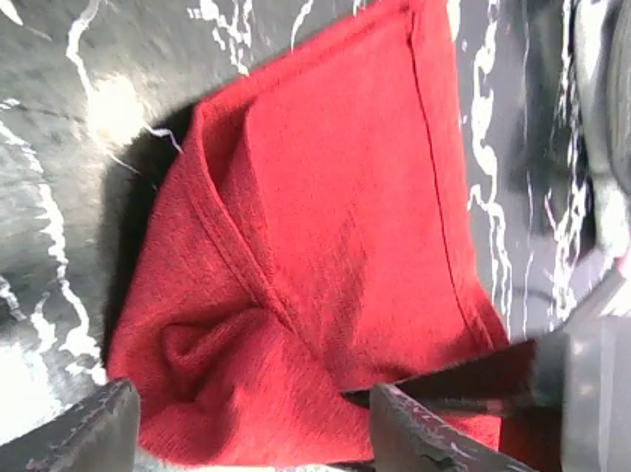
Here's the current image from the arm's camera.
Input: What's the spacing between the jaw tips and the red fabric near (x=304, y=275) (millimeters)? Digits only.
Output: 109
